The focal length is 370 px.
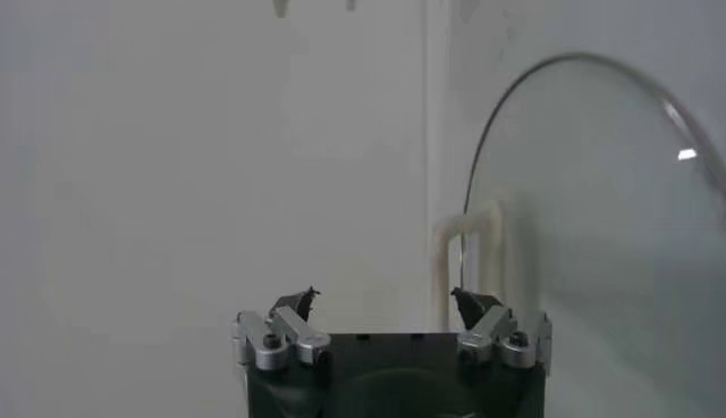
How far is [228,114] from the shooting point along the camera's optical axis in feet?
1.80

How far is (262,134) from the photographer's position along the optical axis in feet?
1.82

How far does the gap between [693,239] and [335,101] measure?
1.620 feet

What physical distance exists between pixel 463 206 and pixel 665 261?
9.83 inches

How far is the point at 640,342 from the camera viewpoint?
0.539ft

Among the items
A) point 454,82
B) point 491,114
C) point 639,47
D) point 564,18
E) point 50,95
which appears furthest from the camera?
point 50,95

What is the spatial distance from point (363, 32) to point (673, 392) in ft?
1.82

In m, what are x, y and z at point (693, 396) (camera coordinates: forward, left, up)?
(0.142, -0.126, -0.071)

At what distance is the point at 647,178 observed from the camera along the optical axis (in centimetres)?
16.1

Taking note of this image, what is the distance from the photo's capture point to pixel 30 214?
1.710 ft

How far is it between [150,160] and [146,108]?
0.07 metres

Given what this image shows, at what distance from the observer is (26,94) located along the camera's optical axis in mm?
511

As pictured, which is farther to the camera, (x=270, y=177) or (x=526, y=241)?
(x=270, y=177)

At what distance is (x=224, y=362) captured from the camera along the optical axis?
573 millimetres

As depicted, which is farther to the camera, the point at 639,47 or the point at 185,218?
the point at 185,218

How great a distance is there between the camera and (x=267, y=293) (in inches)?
22.56

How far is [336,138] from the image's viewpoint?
57.1 cm

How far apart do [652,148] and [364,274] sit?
1.531 ft

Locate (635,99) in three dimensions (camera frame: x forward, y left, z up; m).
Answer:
(0.168, -0.123, 0.050)

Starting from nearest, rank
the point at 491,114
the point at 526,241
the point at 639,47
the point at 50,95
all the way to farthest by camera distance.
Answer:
the point at 639,47 → the point at 526,241 → the point at 491,114 → the point at 50,95

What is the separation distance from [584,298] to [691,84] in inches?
4.42

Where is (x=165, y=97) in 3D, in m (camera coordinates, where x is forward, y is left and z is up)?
(0.534, 0.288, 0.163)
